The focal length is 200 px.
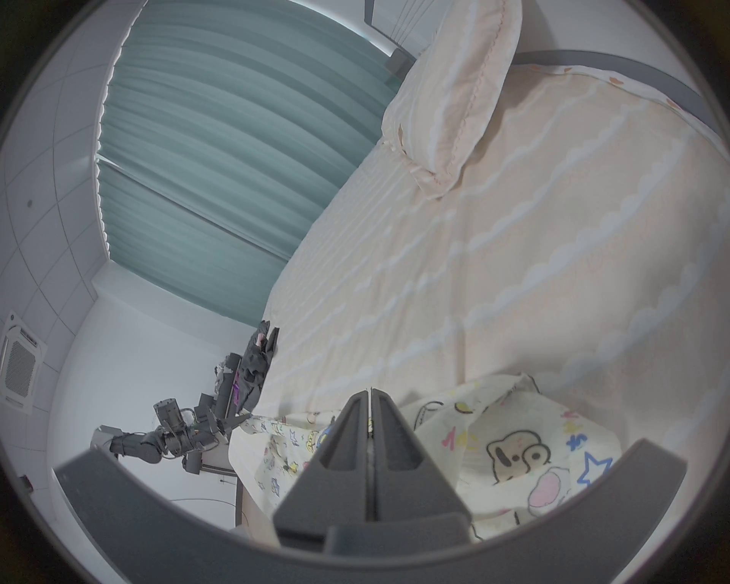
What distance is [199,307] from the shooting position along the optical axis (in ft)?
7.642

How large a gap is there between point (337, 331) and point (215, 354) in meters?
2.910

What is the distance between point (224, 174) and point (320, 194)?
0.795 m

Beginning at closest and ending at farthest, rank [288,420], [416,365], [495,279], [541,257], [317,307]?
[541,257] → [495,279] → [416,365] → [288,420] → [317,307]

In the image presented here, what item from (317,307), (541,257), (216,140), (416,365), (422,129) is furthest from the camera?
(216,140)

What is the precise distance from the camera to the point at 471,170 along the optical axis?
23.3 cm

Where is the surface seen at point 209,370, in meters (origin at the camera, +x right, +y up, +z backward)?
(-2.120, -1.068, -2.156)

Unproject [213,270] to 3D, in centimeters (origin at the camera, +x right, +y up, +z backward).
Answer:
(-162.8, 23.2, -180.4)

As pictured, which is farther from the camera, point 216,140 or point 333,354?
point 216,140

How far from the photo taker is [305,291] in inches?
26.92

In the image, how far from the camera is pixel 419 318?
0.699 feet

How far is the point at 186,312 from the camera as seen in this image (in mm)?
2177

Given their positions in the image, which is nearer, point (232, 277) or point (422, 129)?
point (422, 129)

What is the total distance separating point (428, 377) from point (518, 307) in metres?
0.101

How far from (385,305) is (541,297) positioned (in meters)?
0.188

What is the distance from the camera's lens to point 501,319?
142 millimetres

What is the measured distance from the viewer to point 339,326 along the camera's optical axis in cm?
35.7

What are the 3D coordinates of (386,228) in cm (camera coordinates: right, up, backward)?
(4.2, 12.2, -36.8)

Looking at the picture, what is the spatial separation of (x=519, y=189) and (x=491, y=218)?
1.84 inches

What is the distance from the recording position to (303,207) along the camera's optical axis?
4.732 feet

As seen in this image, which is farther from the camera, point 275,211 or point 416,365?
point 275,211

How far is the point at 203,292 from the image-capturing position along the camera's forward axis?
2044 millimetres

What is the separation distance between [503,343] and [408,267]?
0.525 ft
